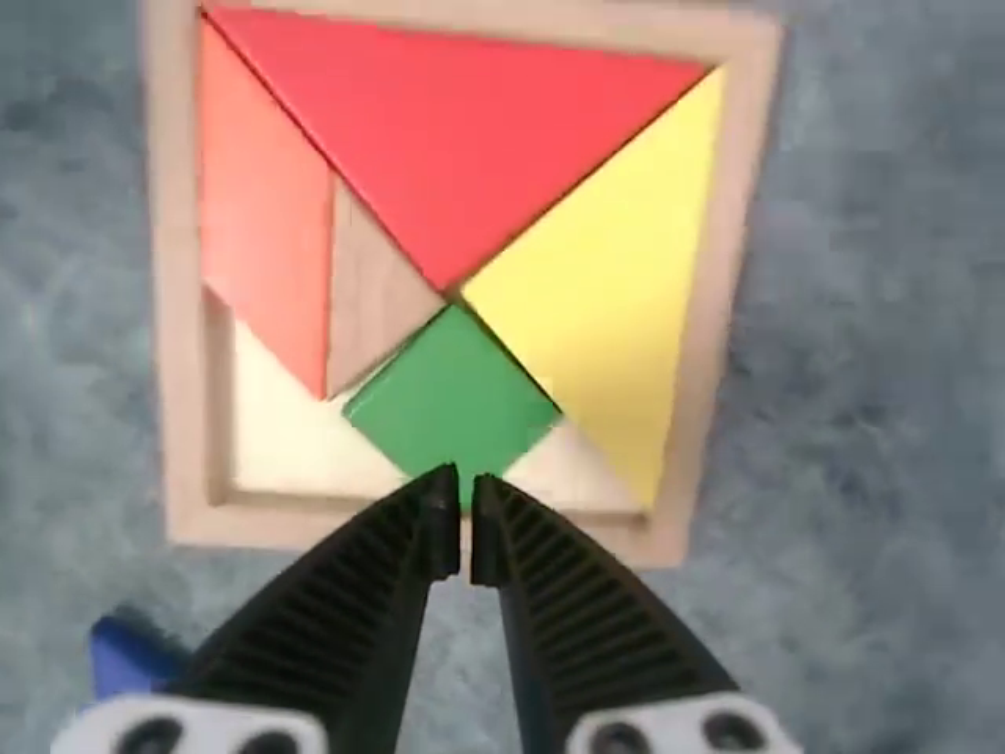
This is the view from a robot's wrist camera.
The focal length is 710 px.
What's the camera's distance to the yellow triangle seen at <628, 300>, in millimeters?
About 152 millimeters.

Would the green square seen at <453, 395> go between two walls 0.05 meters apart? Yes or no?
Yes.

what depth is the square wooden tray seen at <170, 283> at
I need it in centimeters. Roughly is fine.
About 15 centimeters.

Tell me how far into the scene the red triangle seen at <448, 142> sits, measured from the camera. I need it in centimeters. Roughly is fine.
About 14 centimeters.

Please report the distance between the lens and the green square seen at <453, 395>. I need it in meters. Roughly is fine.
About 0.15 meters.

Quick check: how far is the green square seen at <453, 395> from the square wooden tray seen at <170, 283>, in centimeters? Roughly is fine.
About 6 centimeters.

